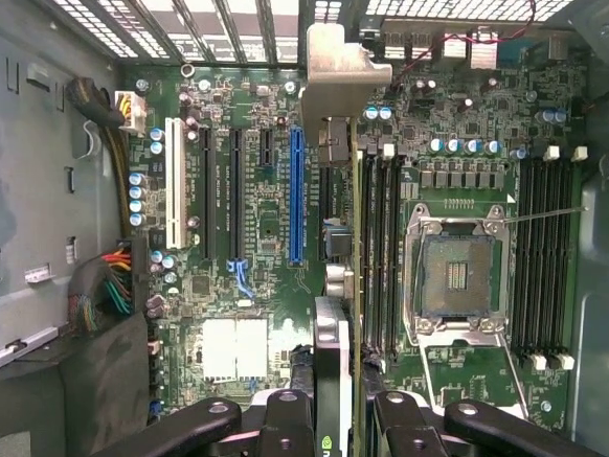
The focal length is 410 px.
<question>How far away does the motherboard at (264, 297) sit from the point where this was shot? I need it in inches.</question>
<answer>11.5 in</answer>
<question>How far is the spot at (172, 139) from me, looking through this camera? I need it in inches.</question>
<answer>10.8 in</answer>
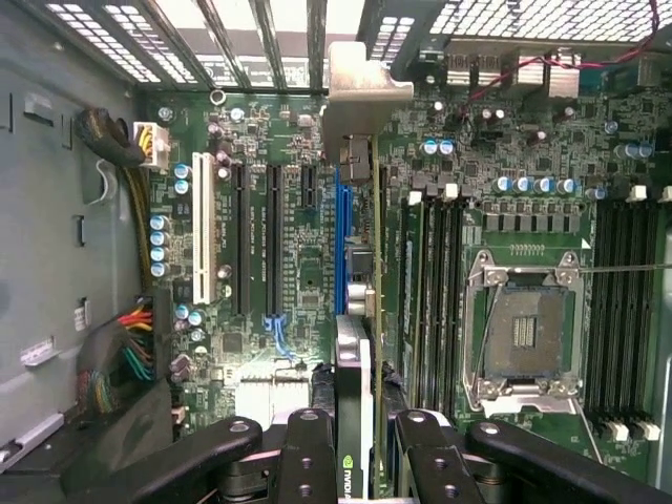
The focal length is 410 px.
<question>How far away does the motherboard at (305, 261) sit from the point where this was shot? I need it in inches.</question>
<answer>9.9 in</answer>
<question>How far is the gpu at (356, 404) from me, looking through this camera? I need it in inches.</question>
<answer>5.3 in</answer>
